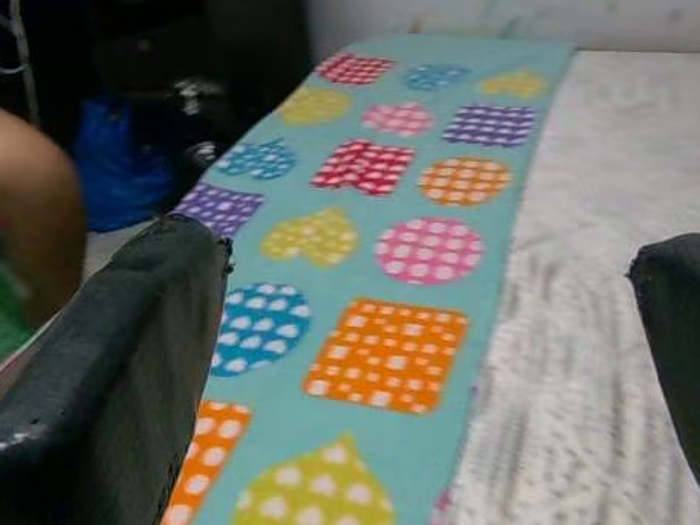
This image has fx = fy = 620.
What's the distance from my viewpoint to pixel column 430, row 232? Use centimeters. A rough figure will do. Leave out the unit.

78

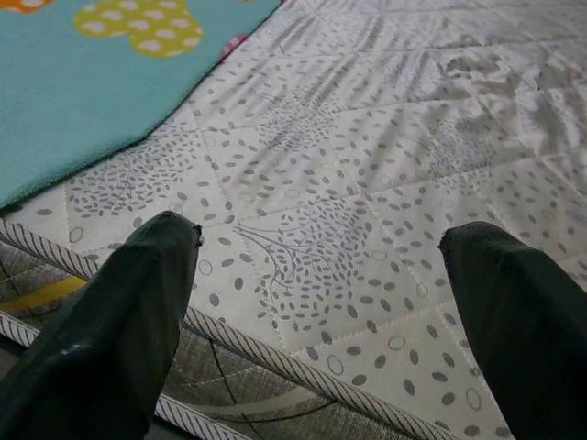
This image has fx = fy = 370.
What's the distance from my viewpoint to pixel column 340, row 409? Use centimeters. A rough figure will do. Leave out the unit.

20

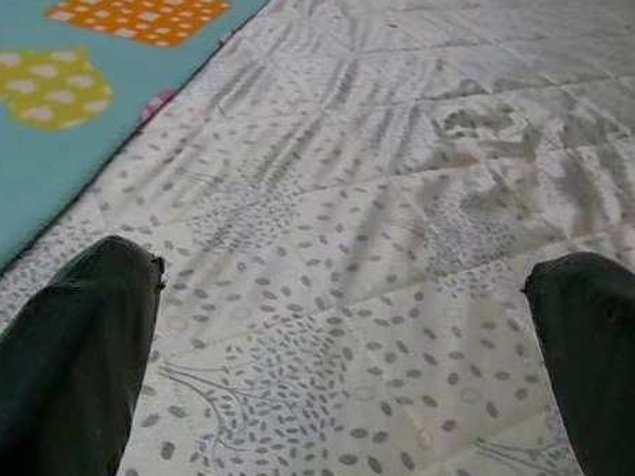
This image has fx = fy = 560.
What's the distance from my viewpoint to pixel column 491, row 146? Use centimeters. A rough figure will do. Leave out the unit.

49

